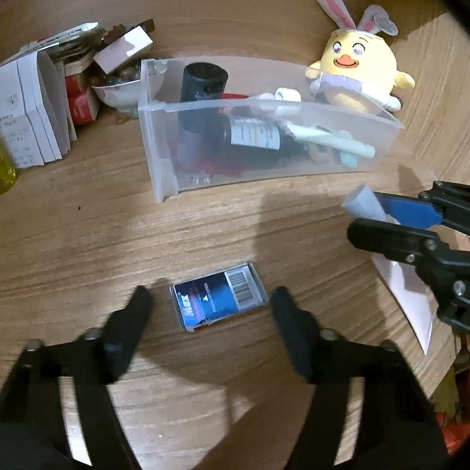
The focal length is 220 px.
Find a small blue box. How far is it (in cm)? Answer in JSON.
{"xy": [218, 297], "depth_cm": 12.0}
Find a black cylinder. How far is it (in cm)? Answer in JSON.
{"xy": [203, 83], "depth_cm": 10.2}
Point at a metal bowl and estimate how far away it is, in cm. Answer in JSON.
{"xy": [118, 90], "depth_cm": 21.2}
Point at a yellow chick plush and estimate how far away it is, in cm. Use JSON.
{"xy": [357, 80], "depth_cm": 22.3}
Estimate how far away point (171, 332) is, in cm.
11.5
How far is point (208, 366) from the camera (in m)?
0.104
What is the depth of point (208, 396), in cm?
9.4
